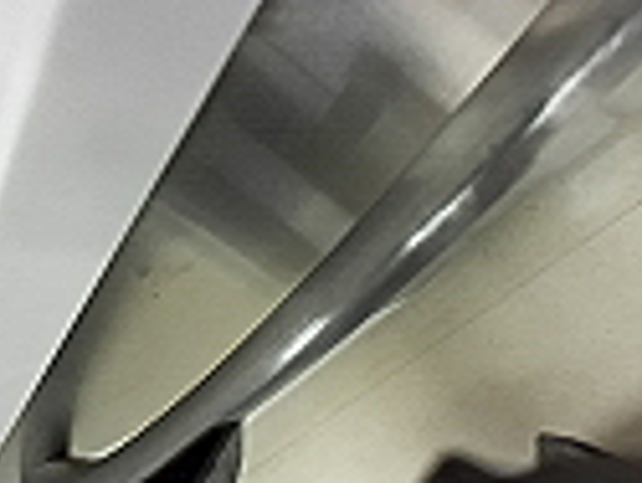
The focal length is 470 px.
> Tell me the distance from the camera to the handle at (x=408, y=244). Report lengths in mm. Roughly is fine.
139 millimetres from the camera.
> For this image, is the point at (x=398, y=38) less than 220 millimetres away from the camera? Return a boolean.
true
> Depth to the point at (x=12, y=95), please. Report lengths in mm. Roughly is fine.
About 94 millimetres.
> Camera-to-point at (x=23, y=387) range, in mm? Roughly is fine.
The point at (x=23, y=387) sits about 186 millimetres away.
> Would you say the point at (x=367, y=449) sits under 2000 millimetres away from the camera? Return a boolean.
true
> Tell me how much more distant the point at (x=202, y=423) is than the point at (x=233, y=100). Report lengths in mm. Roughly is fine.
The point at (x=202, y=423) sits 50 millimetres further back.
